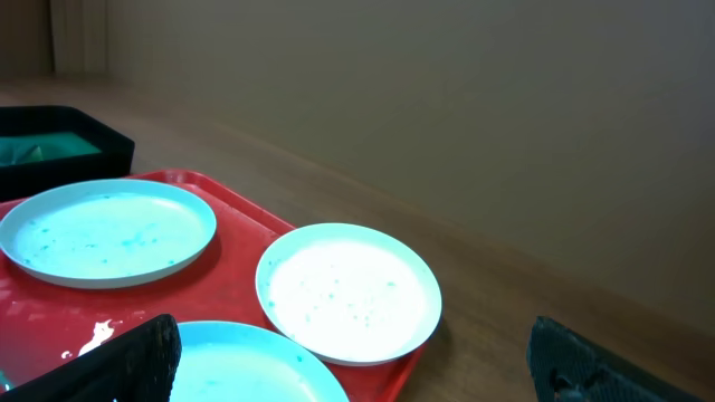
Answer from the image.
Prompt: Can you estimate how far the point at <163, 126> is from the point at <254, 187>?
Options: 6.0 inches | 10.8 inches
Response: 10.8 inches

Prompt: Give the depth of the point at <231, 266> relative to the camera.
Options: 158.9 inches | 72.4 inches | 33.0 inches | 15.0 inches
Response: 15.0 inches

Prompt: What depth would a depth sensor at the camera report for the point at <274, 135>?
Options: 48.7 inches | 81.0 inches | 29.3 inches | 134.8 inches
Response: 29.3 inches

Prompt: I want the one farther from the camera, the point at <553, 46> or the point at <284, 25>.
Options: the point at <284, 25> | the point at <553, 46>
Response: the point at <284, 25>

